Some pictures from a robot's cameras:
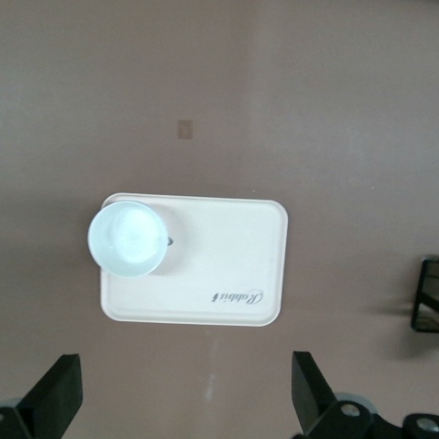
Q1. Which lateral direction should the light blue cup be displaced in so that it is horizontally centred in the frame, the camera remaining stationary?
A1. Right.

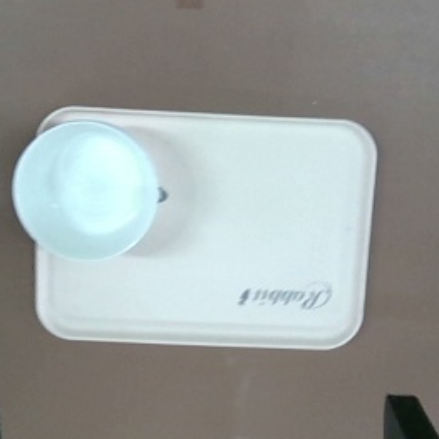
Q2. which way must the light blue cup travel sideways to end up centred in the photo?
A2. Right.

